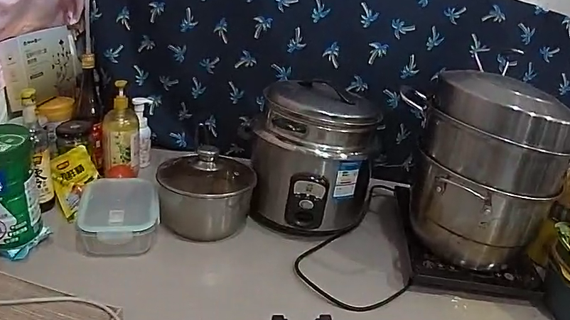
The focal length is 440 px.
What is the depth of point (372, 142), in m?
0.82
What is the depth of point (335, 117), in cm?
74.5
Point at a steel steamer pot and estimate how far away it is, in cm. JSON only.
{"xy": [499, 142], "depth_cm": 63.1}
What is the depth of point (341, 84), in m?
0.98
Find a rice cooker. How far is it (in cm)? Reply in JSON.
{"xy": [313, 135], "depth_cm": 75.9}
